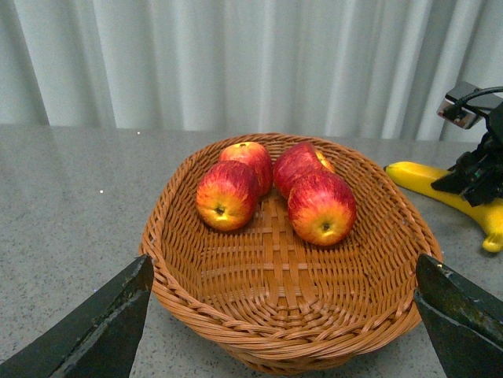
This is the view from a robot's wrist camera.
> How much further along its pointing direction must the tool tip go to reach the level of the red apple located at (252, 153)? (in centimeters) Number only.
25.9
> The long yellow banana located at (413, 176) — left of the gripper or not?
nope
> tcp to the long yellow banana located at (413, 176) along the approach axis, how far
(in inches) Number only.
12.6
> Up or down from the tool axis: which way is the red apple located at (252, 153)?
down
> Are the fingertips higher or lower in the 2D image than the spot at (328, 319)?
higher
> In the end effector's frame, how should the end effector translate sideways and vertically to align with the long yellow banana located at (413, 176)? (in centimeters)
right: 22.3, down: 13.3
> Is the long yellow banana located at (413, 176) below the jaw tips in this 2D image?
nope
